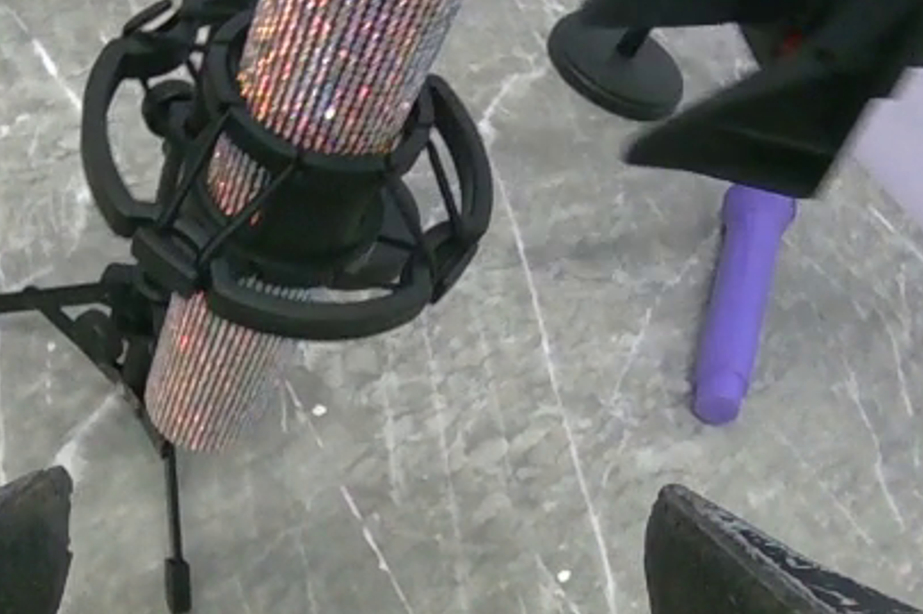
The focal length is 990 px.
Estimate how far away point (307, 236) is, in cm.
22.6
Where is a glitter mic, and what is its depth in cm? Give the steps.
Position in the image: (295, 247)
Edges: (100, 51), (462, 271)
Apparent size = √((462 − 100)² + (271 − 51)²) = 424 px
Physical size ≈ 9.7 cm
Depth = focal length × physical size ÷ apparent size = 990 × 9.7 ÷ 424 = 22.6 cm
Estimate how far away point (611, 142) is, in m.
0.720
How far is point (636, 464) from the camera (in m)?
0.537
